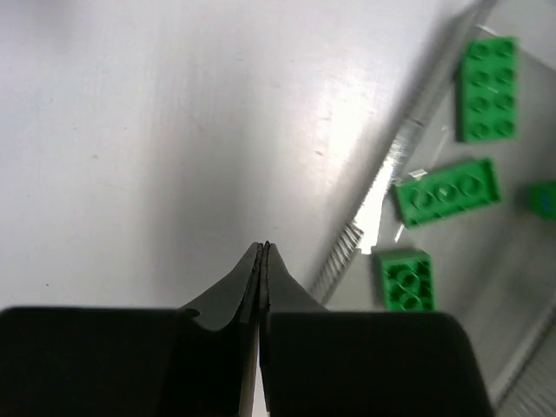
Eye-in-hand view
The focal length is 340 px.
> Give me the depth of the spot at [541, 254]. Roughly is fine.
It's roughly 25 centimeters from the lens.
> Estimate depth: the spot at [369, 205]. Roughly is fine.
It's 24 centimeters away.
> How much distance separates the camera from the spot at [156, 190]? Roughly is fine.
Roughly 24 centimeters.
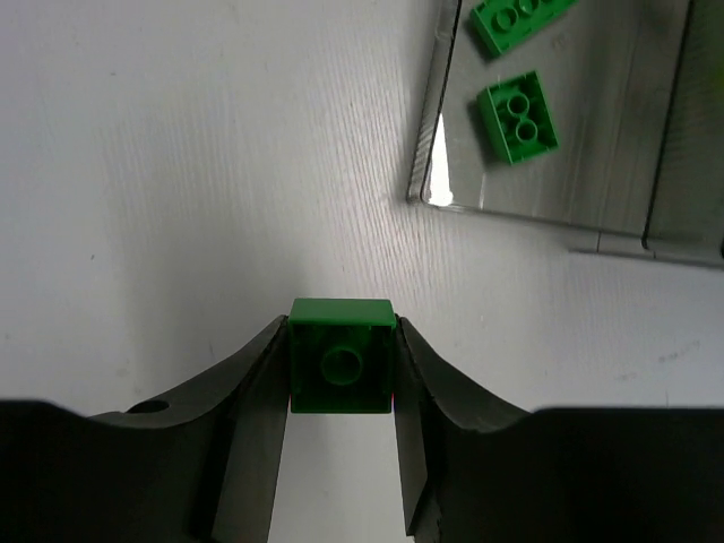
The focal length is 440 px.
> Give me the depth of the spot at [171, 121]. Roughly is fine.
It's roughly 26 centimeters from the lens.
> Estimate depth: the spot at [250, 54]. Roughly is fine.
It's 26 centimeters away.
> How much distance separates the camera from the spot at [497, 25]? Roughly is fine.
Roughly 26 centimeters.
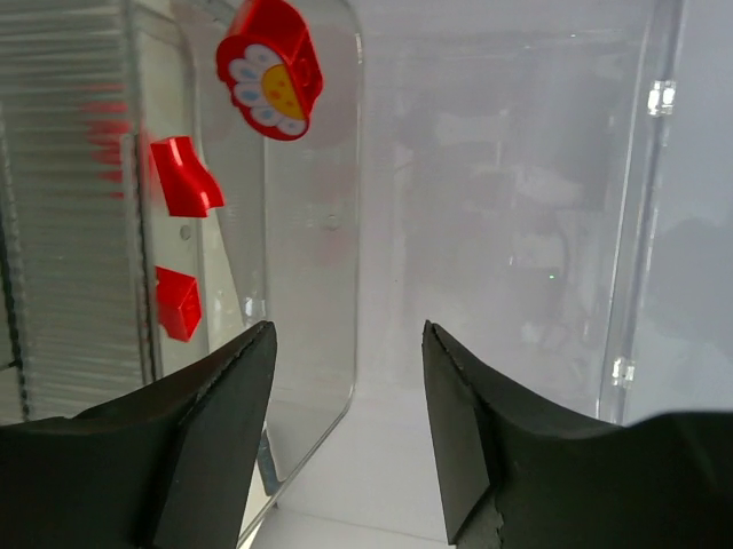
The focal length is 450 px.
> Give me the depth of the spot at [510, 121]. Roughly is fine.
It's roughly 32 centimeters from the lens.
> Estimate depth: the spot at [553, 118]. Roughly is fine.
It's 32 centimeters away.
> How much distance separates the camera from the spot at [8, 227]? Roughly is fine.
Roughly 13 centimeters.
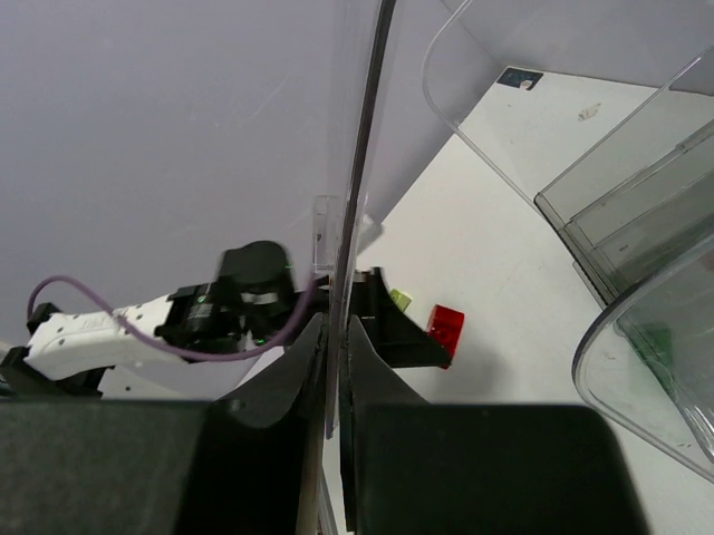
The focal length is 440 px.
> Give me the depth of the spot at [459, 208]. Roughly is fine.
It's roughly 73 centimeters from the lens.
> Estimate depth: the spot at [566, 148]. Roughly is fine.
It's 61 centimeters away.
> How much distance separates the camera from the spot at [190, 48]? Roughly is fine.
Roughly 71 centimeters.
